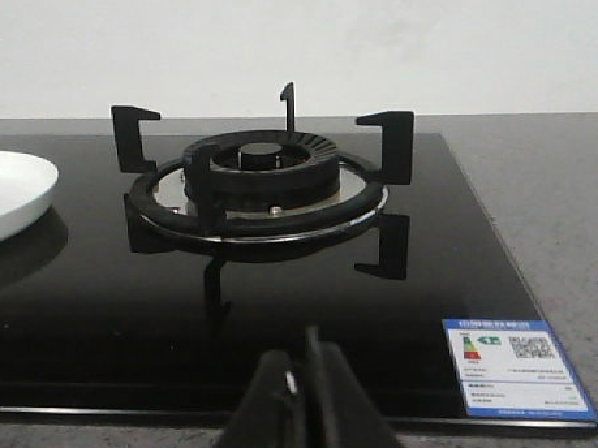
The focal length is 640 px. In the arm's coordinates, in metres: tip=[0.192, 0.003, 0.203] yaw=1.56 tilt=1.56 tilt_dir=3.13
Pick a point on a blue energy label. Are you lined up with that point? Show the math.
Blue energy label: at (515, 366)
Going straight down, the gripper lands: below the image
Error right in the image ≈ 0.083 m
Error up in the image ≈ 0.125 m
Image right, in the arm's axes = (cos(yaw), sin(yaw)) = (cos(1.56), sin(1.56)) = (0.011, 1.000)
Image up, in the arm's axes = (-sin(yaw), cos(yaw)) = (-1.000, 0.011)
Move = error right · image right + error up · image up = 0.083 · (0.011, 1.000) + 0.125 · (-1.000, 0.011) = (-0.124, 0.084) m
Goal = tip + move = (0.192, 0.003) + (-0.124, 0.084) = (0.068, 0.087) m
Distance to move = √((-0.124)² + 0.084²) = 0.150 m
Lined up (within 0.02 m)? 0.150 ≥ 0.02, so no
